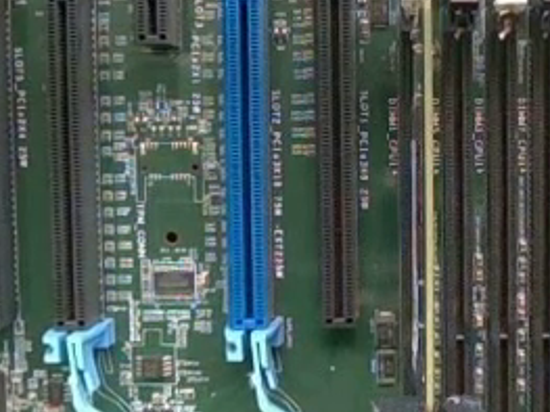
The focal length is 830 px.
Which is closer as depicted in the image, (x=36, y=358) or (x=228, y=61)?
(x=228, y=61)

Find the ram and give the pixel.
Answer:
(429,201)

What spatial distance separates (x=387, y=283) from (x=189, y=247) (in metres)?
0.048

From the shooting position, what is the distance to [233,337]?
0.190m

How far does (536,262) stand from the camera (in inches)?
7.47

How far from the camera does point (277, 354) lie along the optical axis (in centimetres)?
20.2

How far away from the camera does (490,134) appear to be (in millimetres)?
189

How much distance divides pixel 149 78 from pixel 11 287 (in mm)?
60

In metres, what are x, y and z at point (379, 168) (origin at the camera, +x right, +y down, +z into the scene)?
(0.025, -0.009, 0.195)

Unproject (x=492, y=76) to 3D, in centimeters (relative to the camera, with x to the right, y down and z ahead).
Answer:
(5.1, -3.0, 18.7)

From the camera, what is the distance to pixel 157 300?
20.5 centimetres

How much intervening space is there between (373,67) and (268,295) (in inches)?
2.32

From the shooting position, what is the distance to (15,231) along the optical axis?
0.207 m

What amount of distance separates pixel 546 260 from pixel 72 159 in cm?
11.4

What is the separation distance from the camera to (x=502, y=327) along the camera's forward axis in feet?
0.631

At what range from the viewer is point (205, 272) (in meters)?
0.202
